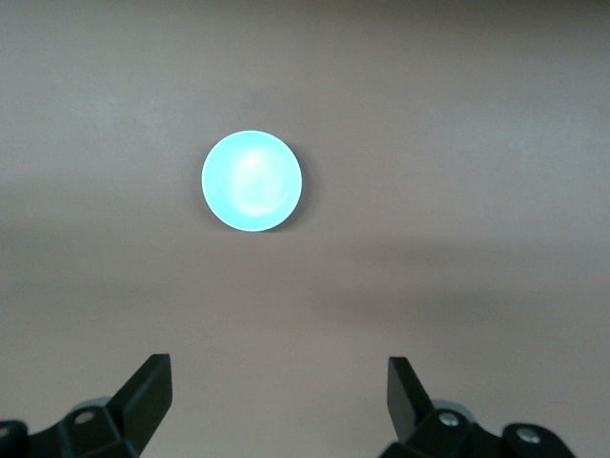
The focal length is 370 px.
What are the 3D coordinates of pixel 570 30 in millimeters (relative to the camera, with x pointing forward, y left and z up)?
(456, -328, 250)

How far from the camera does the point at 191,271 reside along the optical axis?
497 millimetres

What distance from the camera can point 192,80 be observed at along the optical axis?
1.510 ft

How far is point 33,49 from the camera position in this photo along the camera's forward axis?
1.484ft

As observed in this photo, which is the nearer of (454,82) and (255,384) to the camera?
(454,82)

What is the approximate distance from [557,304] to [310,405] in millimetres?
374

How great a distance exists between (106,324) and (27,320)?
10.9cm

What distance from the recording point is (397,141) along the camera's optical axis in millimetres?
474

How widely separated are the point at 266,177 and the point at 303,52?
162 mm

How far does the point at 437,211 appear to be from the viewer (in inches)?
19.21

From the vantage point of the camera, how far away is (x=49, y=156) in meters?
0.47

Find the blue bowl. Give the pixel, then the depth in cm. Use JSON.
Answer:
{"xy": [252, 179], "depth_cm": 47.3}

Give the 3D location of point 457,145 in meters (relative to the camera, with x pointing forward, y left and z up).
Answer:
(0.475, -0.195, 0.110)

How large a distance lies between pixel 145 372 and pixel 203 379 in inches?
16.93

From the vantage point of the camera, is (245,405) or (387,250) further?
(245,405)

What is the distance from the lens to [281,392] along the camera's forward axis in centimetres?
52.4

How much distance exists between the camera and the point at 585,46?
45.9cm

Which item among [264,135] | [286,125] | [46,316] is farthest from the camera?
[46,316]
